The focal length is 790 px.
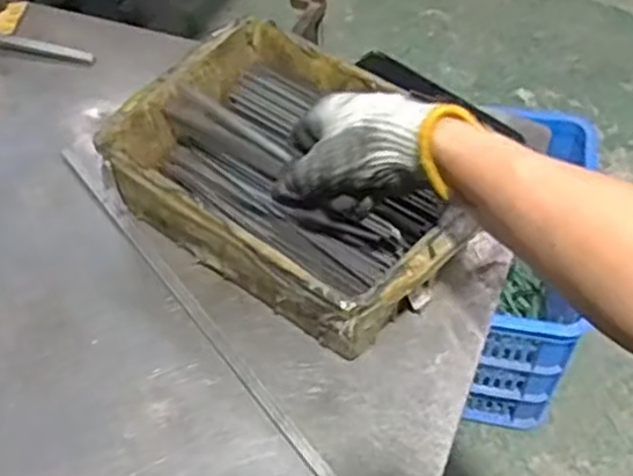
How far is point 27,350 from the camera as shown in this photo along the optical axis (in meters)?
0.531

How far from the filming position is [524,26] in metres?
1.810

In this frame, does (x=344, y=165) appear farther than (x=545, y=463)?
No

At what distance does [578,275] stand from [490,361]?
2.465ft

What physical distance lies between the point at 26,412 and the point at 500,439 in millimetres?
877

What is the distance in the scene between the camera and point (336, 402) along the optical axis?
1.664 ft

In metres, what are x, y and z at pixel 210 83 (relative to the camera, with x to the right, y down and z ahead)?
(-0.083, -0.120, 0.613)

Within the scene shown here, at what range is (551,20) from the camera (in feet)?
5.938

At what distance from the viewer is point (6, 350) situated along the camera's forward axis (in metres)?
0.532

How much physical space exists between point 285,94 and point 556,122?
0.707 metres

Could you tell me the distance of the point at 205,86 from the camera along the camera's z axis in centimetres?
60.9

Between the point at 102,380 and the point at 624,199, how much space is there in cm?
34.0

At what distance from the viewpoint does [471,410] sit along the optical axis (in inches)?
48.05

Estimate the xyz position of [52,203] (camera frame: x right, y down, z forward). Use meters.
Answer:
(-0.207, -0.027, 0.613)

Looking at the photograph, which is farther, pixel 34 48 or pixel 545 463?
pixel 545 463

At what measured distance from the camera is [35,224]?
23.70 inches

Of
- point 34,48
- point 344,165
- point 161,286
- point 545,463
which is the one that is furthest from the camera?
point 545,463

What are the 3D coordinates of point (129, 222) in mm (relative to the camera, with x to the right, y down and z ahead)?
(-142, -11, 592)

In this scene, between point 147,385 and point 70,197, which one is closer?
point 147,385

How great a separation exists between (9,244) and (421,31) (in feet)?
4.570

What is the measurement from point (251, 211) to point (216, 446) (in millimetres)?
173

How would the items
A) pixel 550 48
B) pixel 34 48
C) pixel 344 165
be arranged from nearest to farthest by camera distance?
pixel 344 165, pixel 34 48, pixel 550 48

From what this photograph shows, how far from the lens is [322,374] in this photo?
520 mm
